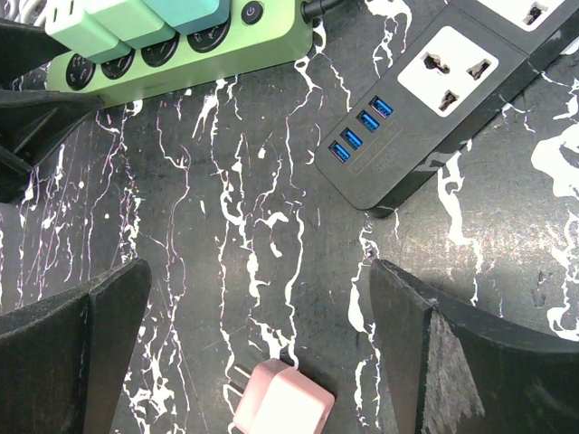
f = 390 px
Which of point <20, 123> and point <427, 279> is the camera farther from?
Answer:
Point <20, 123>.
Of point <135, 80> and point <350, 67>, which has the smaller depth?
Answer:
Point <350, 67>.
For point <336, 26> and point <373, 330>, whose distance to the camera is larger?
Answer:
Point <336, 26>.
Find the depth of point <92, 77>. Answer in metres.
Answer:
0.321 meters.
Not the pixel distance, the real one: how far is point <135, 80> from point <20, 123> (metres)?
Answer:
0.091 meters.
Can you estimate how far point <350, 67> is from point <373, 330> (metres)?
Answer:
0.164 meters.
